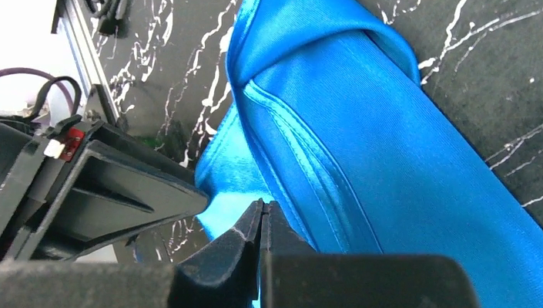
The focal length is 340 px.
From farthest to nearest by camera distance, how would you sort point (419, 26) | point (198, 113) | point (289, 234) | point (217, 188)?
point (198, 113), point (217, 188), point (419, 26), point (289, 234)

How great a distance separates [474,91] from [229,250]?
105mm

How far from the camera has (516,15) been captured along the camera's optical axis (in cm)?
11.3

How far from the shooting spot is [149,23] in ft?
1.03

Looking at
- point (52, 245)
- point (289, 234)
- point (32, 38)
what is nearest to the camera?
point (289, 234)

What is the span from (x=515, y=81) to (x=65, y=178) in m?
0.21

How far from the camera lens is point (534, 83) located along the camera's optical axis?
4.31 inches

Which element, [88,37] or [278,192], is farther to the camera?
[88,37]

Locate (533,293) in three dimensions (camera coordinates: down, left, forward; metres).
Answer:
(0.046, -0.087, 0.106)

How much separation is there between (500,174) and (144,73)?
30.5 centimetres

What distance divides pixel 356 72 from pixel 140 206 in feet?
0.48

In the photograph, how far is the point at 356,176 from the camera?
5.98 inches

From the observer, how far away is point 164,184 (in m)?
0.20

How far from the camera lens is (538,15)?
0.355 feet

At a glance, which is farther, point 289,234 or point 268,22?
point 268,22

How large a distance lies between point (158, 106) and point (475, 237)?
26.9 centimetres

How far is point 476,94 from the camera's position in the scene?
0.400ft

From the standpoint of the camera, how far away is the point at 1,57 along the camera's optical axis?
1.773ft

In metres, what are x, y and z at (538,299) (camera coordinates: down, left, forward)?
(0.048, -0.088, 0.105)

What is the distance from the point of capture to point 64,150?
0.18m

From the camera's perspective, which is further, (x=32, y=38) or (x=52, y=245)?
(x=32, y=38)

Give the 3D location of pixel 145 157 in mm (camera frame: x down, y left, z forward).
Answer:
(3, 89, 236)

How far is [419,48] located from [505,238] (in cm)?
7.9
